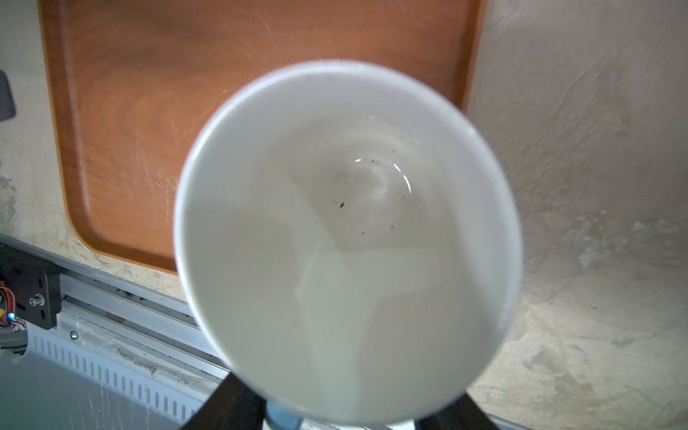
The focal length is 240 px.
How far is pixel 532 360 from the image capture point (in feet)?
0.497

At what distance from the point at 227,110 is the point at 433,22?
13.0cm

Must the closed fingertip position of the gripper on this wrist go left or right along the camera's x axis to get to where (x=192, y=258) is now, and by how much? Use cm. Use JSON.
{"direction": "left", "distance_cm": 3.9}

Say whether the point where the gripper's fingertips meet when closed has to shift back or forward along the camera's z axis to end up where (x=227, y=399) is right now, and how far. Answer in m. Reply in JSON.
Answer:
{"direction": "back", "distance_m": 0.031}

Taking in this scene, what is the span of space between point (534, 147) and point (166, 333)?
322 millimetres

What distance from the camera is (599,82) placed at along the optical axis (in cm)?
12.1

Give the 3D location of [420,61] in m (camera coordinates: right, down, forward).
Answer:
(0.045, -0.078, 0.135)

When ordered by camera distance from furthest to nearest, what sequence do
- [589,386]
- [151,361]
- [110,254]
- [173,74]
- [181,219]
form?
[151,361] → [110,254] → [173,74] → [589,386] → [181,219]

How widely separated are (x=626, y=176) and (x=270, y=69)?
0.681 ft

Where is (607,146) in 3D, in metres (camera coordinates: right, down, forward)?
(0.138, -0.031, 0.125)

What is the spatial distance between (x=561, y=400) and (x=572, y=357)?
29 millimetres

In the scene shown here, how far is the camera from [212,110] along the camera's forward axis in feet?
0.566

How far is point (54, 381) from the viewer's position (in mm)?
284

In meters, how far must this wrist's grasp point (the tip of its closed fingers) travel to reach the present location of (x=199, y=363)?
0.201

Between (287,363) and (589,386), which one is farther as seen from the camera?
(589,386)

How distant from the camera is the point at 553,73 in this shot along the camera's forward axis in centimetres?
12.5

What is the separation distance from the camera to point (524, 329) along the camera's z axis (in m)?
0.149

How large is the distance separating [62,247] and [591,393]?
1.480ft

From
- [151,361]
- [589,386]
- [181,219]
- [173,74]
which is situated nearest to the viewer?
[181,219]

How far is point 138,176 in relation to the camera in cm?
19.9

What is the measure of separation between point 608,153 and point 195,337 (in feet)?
1.040

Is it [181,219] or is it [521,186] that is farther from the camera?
[521,186]

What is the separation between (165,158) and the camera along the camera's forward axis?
19.0 cm

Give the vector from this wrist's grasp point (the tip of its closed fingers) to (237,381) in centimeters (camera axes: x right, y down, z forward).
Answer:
(-2.8, -0.5, -2.5)

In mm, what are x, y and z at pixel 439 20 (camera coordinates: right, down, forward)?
(53, -96, 129)

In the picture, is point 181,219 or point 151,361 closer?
point 181,219

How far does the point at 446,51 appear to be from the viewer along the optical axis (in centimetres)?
13.1
